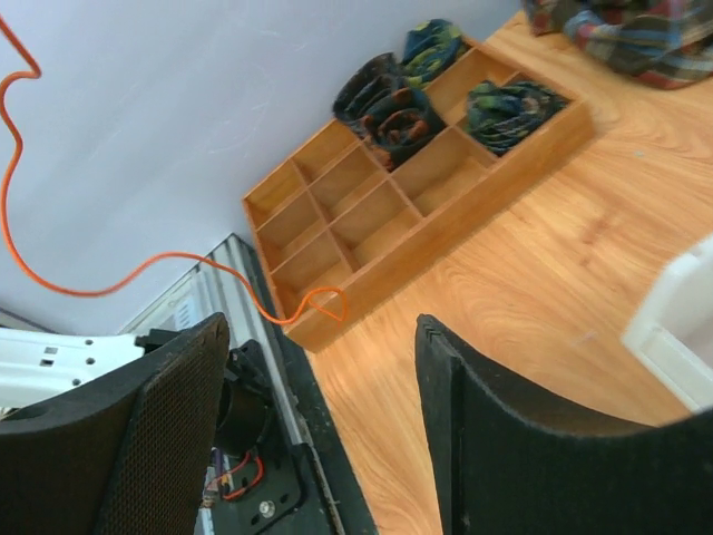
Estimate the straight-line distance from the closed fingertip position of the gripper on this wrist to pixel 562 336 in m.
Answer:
0.28

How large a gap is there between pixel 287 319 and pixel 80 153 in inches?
13.03

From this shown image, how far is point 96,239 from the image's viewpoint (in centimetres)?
63.3

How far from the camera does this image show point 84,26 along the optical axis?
486 millimetres

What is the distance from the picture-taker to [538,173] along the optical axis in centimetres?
45.0

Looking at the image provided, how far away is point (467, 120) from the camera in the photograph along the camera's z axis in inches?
19.00

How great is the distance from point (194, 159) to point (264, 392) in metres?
0.32

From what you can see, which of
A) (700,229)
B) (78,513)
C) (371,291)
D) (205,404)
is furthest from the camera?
(371,291)

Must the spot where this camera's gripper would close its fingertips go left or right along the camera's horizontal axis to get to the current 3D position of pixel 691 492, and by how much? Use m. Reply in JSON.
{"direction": "right", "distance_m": 0.036}

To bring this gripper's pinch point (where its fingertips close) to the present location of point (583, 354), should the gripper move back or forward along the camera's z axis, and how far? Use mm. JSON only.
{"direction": "forward", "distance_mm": 207}

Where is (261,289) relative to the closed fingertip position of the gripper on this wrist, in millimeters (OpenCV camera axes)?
(-113, 9, 469)

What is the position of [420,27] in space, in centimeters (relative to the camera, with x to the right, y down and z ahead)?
(7.9, -29.6, 58.9)

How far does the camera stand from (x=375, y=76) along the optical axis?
23.01 inches

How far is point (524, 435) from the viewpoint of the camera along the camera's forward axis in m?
0.06

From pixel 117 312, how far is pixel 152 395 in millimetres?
713

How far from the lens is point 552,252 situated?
1.354 ft

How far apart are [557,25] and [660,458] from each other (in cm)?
58.2

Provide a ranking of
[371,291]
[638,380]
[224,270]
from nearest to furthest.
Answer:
[638,380]
[371,291]
[224,270]

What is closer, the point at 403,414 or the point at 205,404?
the point at 205,404

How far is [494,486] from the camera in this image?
72mm

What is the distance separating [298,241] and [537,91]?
309 millimetres

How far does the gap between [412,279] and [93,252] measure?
1.473 feet

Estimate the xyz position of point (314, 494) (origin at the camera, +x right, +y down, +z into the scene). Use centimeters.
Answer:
(-3.6, 19.6, 41.2)

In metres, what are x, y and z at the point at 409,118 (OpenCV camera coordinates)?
(0.058, -0.162, 0.522)

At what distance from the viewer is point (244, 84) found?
0.58m

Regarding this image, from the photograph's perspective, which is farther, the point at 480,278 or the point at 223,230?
the point at 223,230
